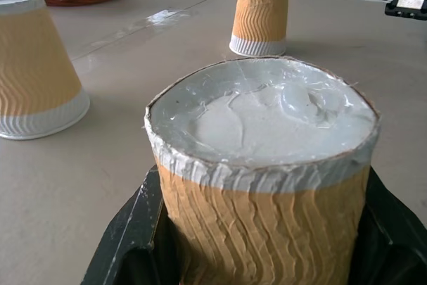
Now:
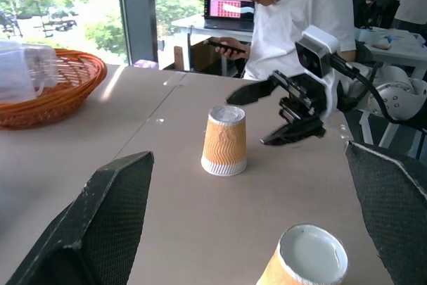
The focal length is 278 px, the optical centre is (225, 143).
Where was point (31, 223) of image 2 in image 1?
hidden
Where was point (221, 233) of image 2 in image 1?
hidden
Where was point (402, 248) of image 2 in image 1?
on the gripper
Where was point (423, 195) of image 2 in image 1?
on the gripper
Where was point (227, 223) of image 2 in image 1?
hidden
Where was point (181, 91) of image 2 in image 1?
out of view
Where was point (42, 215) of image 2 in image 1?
hidden
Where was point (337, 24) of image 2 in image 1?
out of view
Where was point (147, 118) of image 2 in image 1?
[183, 10]
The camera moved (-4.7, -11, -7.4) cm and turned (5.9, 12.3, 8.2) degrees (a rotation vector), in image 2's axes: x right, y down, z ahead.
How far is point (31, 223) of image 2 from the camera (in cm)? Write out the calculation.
Match in image 1: hidden, so can't triangulate
Estimated depth ≈ 31.9 cm
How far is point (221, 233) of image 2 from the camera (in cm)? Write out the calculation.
Match in image 1: hidden, so can't triangulate
Estimated depth ≈ 32.4 cm
